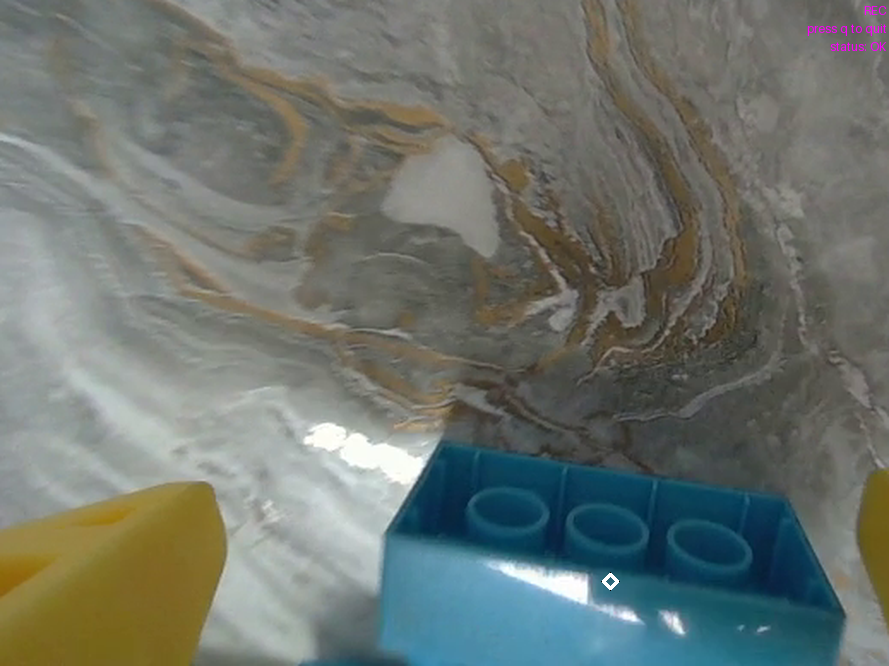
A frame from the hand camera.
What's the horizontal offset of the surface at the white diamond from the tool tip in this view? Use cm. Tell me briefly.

It comes to 0.9 centimetres to the right.

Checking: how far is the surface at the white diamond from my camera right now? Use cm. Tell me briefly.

That's 9.0 centimetres.

